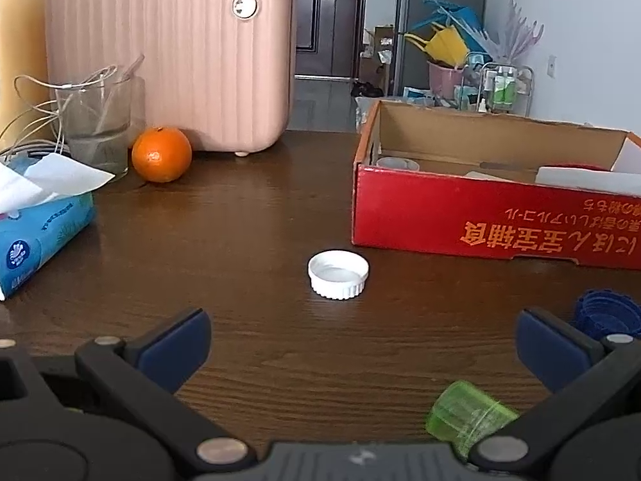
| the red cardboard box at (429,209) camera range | 36 cm |
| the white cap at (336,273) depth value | 32 cm |
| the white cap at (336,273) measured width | 4 cm |
